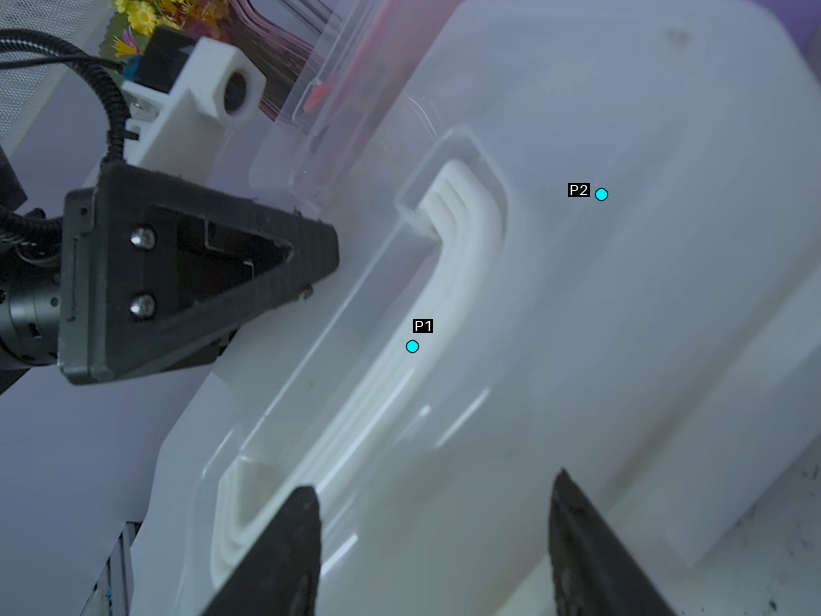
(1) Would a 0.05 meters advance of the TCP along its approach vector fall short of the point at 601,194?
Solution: no
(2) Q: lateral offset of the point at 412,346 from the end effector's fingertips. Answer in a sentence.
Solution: It comes to 0.004 meters left.
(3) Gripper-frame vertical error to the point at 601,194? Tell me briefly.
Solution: Estimate: 0.053 meters up.
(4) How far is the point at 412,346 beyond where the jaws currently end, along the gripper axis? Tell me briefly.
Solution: Approximately 0.021 meters.
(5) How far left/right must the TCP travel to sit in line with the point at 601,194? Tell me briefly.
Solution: 0.034 meters right, more or less.
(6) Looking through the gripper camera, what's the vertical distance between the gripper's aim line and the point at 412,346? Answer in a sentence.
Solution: Moving 0.022 meters up aligns it.
